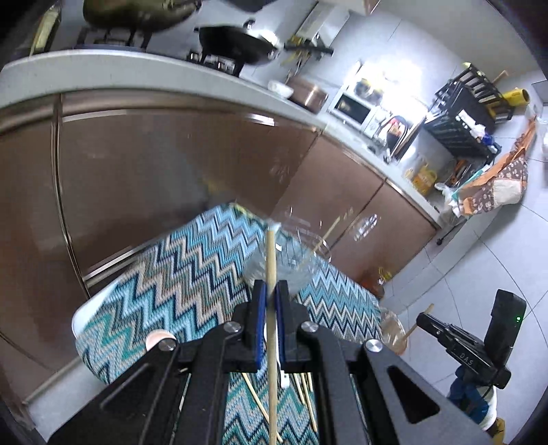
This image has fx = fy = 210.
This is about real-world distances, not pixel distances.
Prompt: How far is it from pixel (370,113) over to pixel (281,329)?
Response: 171.2cm.

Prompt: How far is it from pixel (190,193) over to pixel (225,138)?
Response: 15.5cm.

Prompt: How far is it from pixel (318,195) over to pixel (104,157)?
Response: 114.2cm.

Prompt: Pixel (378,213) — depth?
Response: 109.4cm.

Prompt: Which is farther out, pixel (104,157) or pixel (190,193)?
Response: Pixel (190,193).

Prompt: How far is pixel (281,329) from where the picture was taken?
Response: 8.0cm.

